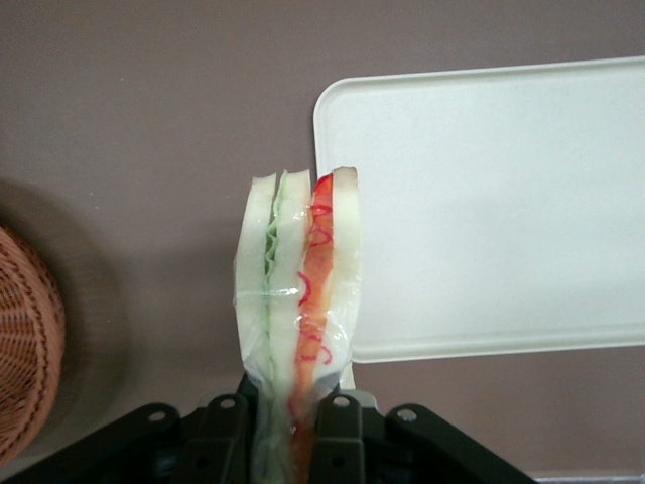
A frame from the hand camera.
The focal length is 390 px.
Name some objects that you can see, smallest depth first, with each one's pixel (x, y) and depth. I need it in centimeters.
brown wicker basket: [31, 309], 32.5 cm
white tray: [503, 210], 36.7 cm

